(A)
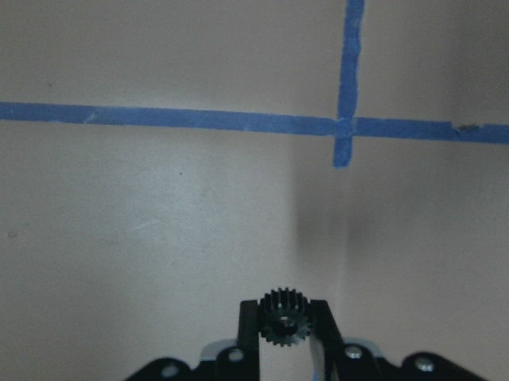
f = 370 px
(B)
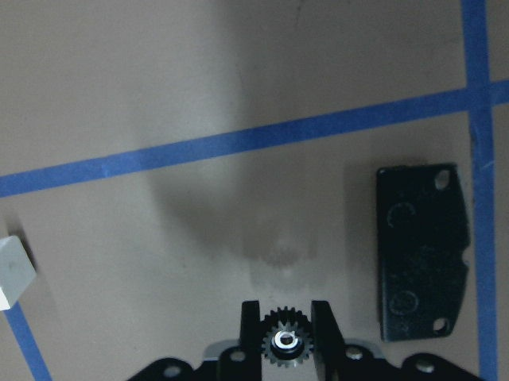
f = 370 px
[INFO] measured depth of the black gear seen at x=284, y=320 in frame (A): 0.15 m
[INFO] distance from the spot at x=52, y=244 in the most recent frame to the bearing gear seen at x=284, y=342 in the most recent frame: 0.12 m
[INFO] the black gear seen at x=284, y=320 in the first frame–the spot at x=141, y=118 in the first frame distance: 0.13 m
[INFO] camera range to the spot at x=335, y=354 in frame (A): 0.11 m
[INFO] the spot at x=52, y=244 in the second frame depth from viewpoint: 0.18 m
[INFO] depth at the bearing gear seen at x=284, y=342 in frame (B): 0.15 m
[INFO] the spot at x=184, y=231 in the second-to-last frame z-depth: 0.21 m
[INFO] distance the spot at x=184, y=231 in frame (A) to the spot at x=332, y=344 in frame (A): 0.12 m
